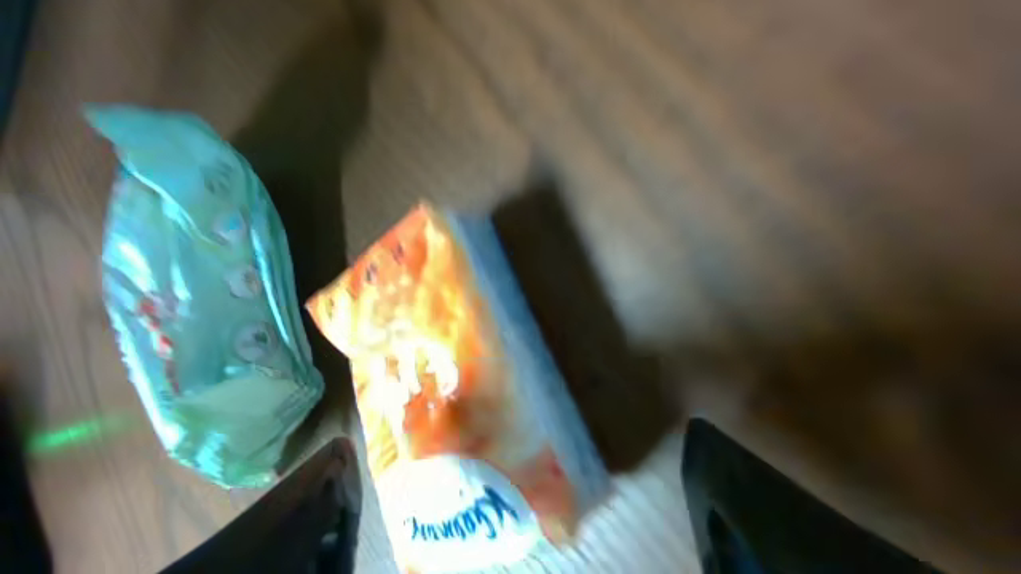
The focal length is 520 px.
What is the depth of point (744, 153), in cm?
10.2
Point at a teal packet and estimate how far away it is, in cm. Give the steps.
Position in the image: (200, 300)
Edges: (154, 112), (250, 485)
Size in the image = √((250 − 154)² + (485 − 112)²) = 385 px
Actual size ≈ 10.9 cm
Depth = focal length × actual size / size in the image = 520 × 10.9 / 385 = 14.7 cm
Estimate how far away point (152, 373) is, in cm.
13.8
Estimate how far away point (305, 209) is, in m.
0.173
